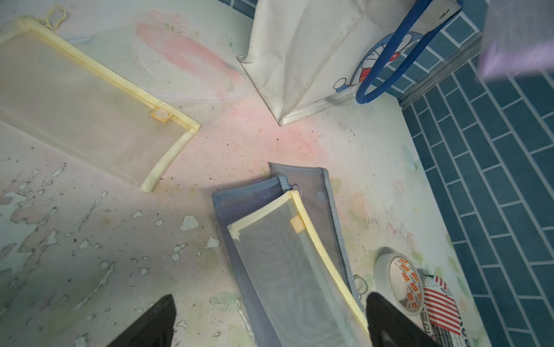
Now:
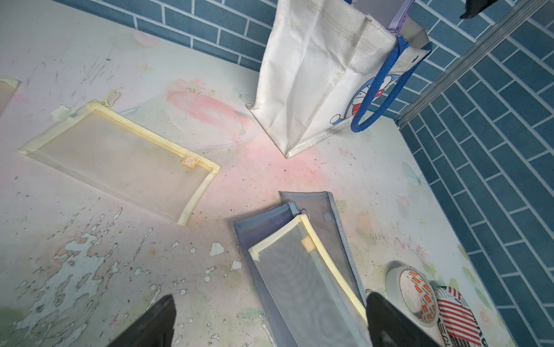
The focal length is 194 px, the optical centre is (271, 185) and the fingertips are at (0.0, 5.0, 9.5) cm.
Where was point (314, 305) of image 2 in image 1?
[299, 290]
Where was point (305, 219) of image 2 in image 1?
[296, 196]
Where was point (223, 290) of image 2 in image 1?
[194, 271]
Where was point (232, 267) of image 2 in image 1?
[207, 244]
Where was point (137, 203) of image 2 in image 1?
[87, 159]
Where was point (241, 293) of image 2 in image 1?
[216, 275]
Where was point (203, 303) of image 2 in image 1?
[168, 285]
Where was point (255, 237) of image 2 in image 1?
[236, 212]
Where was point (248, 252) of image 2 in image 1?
[227, 229]
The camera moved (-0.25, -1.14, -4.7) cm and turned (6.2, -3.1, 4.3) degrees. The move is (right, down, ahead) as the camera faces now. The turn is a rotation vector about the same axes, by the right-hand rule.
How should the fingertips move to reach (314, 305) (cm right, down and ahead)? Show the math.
In image 1: (299, 290)
Lens distortion: small, but non-square pixels can throw off triangulation
Depth: about 29.1 cm
Right of the camera: about 6.5 cm
Down from the camera: about 16.7 cm
From the fingertips = (right, down, depth) - fingertips = (6.5, 16.7, 29.1) - (0.0, 5.0, 9.5) = (6.5, 11.7, 19.6) cm
Between the fingers? no
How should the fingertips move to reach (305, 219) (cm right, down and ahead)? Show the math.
In image 1: (296, 196)
Lens distortion: small
Without the rotation = (296, 196) rotated by (-6.2, 3.1, -4.3) degrees = (309, 215)
Shift in x = 309 - 305 = 4 px, too small to triangulate
Depth: about 34.5 cm
Right of the camera: about 6.1 cm
Down from the camera: about 5.7 cm
From the fingertips = (right, down, depth) - fingertips = (6.1, 5.7, 34.5) - (0.0, 5.0, 9.5) = (6.1, 0.7, 25.0) cm
Between the fingers? no
